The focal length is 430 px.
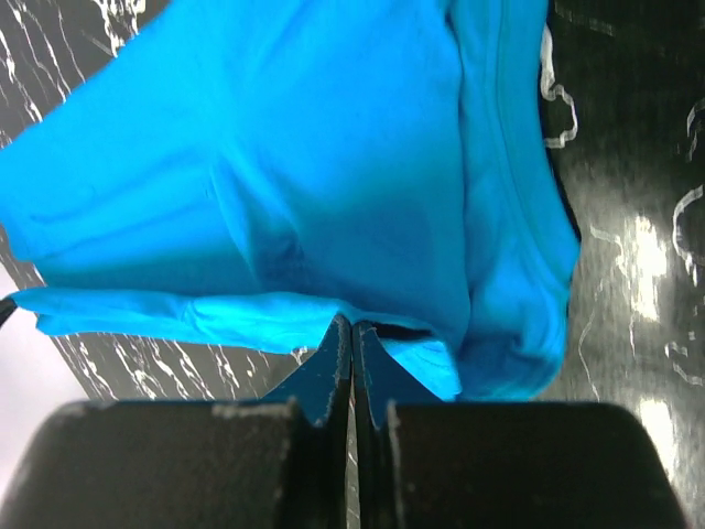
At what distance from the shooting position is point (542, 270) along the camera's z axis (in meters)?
0.20

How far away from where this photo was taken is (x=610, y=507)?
29mm

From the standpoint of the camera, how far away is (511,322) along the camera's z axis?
225 mm

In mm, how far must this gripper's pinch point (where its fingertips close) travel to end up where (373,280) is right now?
111

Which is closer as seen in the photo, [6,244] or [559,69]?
[559,69]

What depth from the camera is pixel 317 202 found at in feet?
0.84

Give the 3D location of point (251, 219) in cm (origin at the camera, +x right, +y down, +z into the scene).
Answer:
(-7.0, -3.3, 28.6)

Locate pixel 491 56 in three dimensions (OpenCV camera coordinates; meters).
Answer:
(0.055, -0.086, 0.173)

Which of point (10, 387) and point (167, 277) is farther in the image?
point (10, 387)

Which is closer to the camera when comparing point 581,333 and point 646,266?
point 646,266

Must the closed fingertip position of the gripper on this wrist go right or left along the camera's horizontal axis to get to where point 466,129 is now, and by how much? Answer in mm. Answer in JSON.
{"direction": "right", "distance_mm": 51}

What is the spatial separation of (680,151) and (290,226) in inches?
7.90

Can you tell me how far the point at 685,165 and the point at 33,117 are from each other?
48.5 cm

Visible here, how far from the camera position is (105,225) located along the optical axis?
1.308 ft

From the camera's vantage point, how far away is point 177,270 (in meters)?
0.37

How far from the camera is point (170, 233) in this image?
35.5 cm

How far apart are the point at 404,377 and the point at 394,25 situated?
16.1cm

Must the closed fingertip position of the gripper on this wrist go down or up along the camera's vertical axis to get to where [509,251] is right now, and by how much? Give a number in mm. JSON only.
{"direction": "up", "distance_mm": 28}

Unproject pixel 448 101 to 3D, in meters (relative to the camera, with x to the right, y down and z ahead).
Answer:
(0.041, -0.074, 0.191)

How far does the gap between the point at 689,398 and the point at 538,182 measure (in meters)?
0.13

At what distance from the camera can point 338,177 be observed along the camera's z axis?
240mm

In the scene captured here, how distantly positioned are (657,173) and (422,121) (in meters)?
0.10

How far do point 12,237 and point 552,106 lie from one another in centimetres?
61.7

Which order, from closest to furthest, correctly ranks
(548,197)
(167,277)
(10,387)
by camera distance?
1. (548,197)
2. (167,277)
3. (10,387)

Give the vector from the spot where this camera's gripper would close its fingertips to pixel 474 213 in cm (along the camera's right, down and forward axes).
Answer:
(5.9, -4.7, 6.0)

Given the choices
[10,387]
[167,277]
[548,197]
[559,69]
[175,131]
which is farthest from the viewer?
[10,387]

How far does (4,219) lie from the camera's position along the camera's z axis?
1.693 feet
